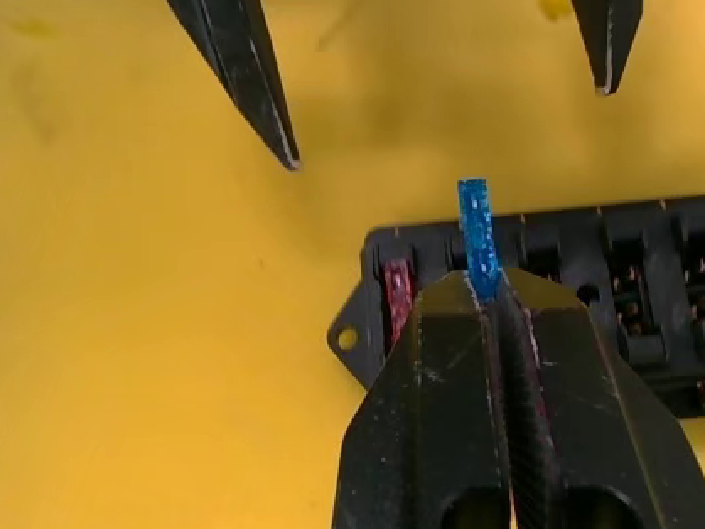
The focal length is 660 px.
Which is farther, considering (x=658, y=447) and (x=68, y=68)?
(x=68, y=68)

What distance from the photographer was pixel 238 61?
13.3 cm

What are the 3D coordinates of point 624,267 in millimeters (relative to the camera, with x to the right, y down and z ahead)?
(57, 1, 134)

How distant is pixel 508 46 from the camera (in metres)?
0.177

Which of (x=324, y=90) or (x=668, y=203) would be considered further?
(x=324, y=90)

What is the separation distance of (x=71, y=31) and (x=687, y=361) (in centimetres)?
18.4

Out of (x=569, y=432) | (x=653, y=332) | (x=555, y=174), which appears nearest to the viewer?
(x=569, y=432)

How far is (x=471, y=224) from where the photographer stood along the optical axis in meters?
0.101

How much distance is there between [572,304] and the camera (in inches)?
3.08

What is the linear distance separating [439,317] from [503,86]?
11.5cm

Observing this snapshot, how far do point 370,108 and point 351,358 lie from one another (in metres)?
0.068

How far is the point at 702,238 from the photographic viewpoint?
128 millimetres

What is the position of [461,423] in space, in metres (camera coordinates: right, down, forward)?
(0.011, 0.015, 0.063)

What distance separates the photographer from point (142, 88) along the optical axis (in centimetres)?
18.6

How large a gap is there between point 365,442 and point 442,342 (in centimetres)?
1.4

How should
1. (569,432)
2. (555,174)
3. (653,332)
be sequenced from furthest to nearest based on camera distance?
1. (555,174)
2. (653,332)
3. (569,432)

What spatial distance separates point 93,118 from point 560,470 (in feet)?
0.544

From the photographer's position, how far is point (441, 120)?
0.567ft

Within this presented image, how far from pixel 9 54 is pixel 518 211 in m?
0.151

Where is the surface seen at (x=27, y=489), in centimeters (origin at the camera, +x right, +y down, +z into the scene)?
(-7.4, 5.2, 16.2)

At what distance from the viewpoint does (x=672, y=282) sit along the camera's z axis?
0.422 feet

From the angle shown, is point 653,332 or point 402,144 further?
point 402,144

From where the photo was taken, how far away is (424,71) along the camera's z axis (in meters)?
0.177
